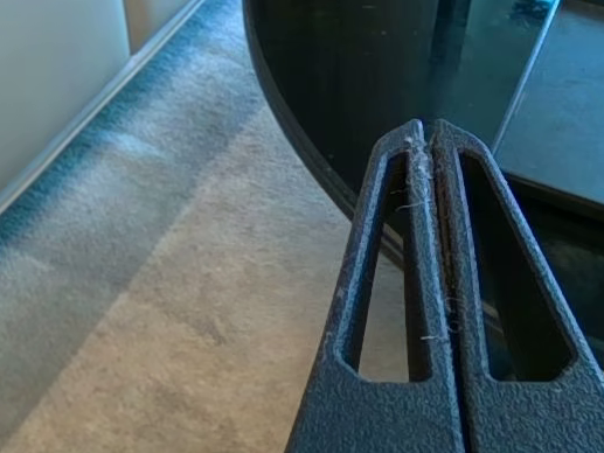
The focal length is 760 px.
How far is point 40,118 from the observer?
3.022 ft

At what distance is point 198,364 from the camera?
927 millimetres

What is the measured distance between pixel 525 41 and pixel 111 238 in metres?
0.649

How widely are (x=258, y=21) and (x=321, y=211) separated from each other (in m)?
0.496

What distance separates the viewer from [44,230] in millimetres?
1066

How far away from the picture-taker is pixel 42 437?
869 mm

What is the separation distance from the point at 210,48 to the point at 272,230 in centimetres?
41.3

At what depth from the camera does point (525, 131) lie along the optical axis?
0.529 meters

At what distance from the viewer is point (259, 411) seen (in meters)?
0.886

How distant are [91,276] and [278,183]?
0.284 m

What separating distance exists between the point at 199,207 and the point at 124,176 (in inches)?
5.00

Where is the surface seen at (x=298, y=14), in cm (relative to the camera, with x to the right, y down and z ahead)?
(-0.3, -17.2, 61.8)

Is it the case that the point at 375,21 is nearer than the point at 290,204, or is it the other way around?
the point at 375,21

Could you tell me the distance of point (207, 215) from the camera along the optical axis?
1.078 meters

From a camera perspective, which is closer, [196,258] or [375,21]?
[375,21]

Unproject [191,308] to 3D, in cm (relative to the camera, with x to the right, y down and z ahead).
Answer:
(-13.7, 10.3, 97.7)

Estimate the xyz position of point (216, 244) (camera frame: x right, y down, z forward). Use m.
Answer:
(-0.113, 0.024, 1.044)

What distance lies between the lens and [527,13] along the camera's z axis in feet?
2.061

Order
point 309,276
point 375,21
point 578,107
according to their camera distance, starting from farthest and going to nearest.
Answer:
point 309,276 > point 375,21 > point 578,107

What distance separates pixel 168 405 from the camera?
0.893m

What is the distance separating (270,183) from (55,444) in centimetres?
44.4

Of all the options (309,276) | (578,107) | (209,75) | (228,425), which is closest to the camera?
(578,107)

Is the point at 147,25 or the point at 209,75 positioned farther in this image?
the point at 209,75
